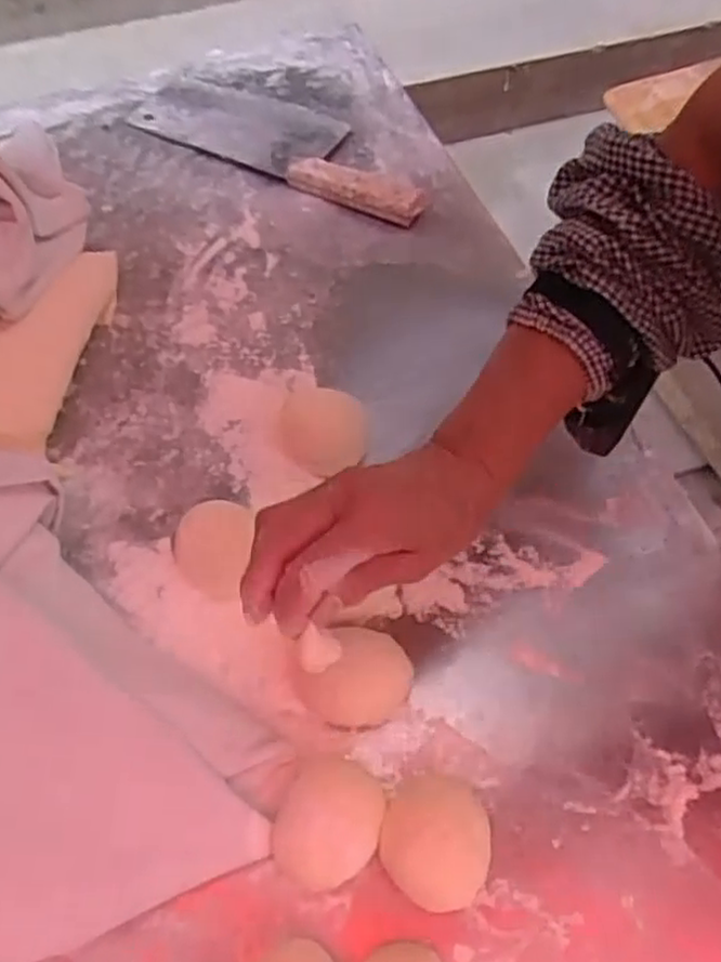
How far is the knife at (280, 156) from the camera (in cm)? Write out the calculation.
Edges: (150, 96), (424, 200)
True span parallel to the image plane ~ 26.5 cm
Apparent span = sqrt((424 - 150)**2 + (200 - 96)**2) = 293 px
Focal length ~ 770 px
Depth = focal length * true span / apparent span = 770 * 26.5 / 293 = 69.6 cm
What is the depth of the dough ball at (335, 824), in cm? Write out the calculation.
Edges: (327, 755), (327, 893)
True span parallel to the image plane ~ 7.6 cm
Apparent span = 893 - 755 = 138 px
Depth = focal length * true span / apparent span = 770 * 7.6 / 138 = 42.4 cm
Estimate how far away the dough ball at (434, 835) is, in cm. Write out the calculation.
Edges: (435, 773), (435, 914)
True span parallel to the image plane ~ 7.6 cm
Apparent span = 914 - 773 = 141 px
Depth = focal length * true span / apparent span = 770 * 7.6 / 141 = 41.5 cm
